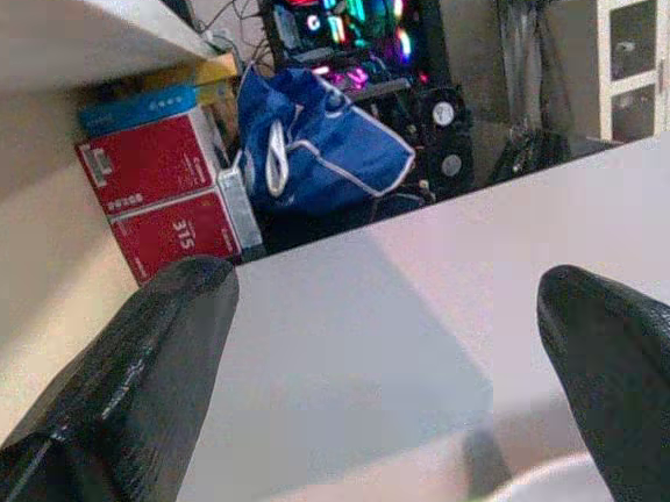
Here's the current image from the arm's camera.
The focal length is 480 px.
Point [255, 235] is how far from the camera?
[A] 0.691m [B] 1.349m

[A]

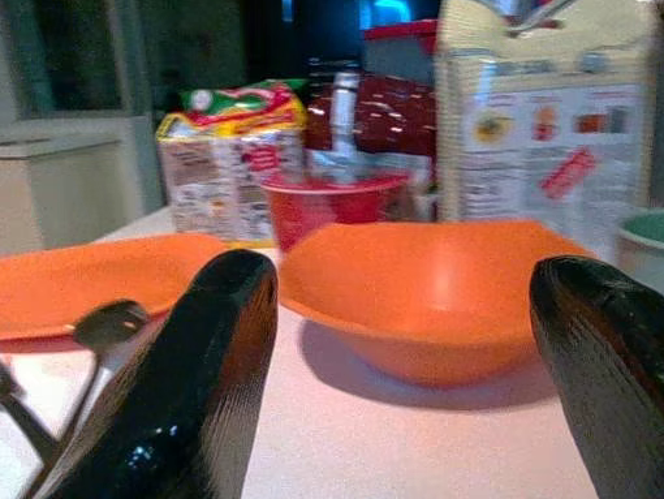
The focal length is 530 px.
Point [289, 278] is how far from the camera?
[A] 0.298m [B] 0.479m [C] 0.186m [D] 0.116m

[A]

